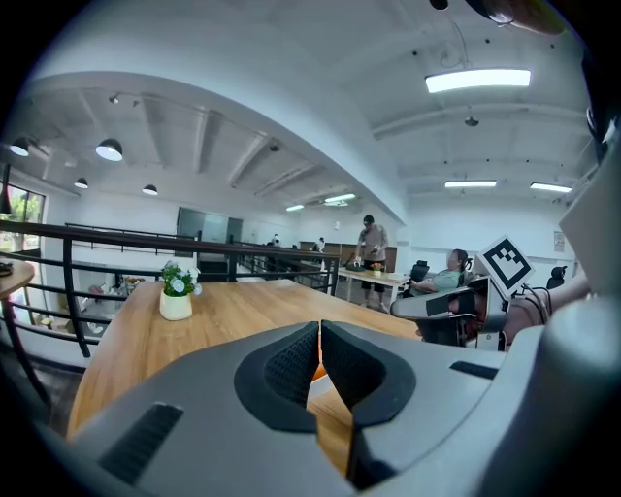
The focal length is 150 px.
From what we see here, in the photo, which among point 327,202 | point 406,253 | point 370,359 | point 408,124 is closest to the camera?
point 370,359

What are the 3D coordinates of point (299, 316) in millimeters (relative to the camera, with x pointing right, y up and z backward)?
(-67, -289, -573)

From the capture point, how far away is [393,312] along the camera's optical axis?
17.8 cm

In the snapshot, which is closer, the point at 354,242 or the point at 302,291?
the point at 302,291

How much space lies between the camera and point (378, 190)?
2.70 metres

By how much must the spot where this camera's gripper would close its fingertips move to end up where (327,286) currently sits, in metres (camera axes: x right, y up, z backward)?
(0.152, -0.480, -1.823)

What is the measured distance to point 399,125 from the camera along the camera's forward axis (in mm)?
2095

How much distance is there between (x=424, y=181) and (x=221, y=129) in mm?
5686

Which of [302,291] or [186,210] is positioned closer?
[302,291]

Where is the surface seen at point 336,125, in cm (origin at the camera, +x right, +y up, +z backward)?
(29.2, 172.8, -173.2)

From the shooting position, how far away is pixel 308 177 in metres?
4.69

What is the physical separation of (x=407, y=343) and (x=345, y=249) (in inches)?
224.71

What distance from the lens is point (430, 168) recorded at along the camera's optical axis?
3065mm

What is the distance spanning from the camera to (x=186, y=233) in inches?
187.26

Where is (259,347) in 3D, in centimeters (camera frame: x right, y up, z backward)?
(-3.1, -5.6, -7.0)

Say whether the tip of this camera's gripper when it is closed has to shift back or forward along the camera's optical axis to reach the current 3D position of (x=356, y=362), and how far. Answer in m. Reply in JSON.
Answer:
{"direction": "back", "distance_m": 0.043}

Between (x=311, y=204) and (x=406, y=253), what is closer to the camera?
(x=406, y=253)

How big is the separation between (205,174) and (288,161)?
3.72m

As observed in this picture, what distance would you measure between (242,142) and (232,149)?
52.0 cm

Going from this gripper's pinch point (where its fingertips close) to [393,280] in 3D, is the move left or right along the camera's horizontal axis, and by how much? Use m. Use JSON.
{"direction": "right", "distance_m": 1.033}

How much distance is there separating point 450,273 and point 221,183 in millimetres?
7415

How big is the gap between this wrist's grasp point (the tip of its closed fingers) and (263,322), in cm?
47.2

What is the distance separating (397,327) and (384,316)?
0.11m

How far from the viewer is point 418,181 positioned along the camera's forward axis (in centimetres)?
361.7

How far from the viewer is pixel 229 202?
5.65 metres

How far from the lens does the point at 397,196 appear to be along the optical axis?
3559 mm

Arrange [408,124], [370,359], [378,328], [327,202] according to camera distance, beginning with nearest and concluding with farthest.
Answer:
[370,359] < [378,328] < [408,124] < [327,202]
